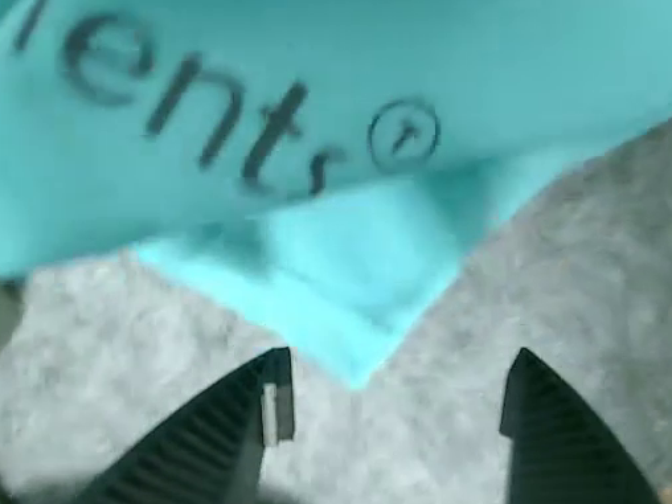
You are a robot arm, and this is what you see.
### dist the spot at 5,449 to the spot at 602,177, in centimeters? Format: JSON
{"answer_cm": 16.1}

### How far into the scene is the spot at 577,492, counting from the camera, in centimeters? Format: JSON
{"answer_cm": 8.6}

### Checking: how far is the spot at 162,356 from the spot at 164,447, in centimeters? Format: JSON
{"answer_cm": 5.7}

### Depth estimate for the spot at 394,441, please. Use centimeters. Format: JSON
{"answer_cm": 18.6}

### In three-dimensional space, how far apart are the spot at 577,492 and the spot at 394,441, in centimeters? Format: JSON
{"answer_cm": 10.4}

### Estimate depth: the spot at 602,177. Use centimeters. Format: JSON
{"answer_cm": 13.9}

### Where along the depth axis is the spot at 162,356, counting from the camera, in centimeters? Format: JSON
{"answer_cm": 15.0}

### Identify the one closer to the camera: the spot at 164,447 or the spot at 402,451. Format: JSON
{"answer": "spot at 164,447"}

